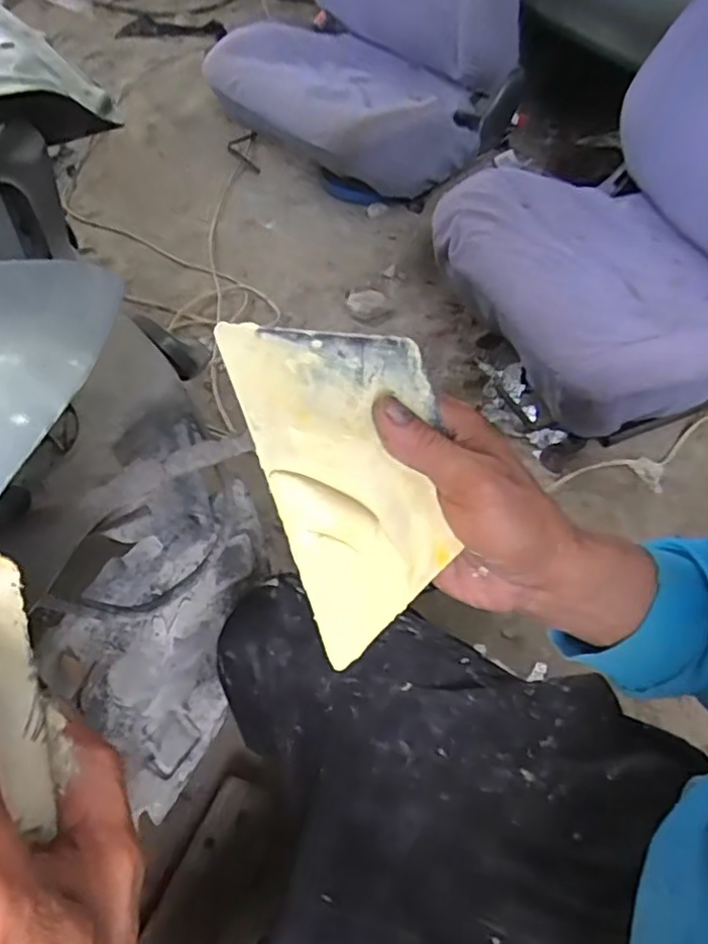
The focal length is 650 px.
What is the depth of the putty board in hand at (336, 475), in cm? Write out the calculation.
Edges: (221, 322), (343, 670)
Actual size: about 16.2 cm
Apparent size = sqrt((343 - 221)^2 + (670 - 322)^2) = 369 px
Depth = focal length * actual size / apparent size = 650 * 16.2 / 369 = 28.5 cm
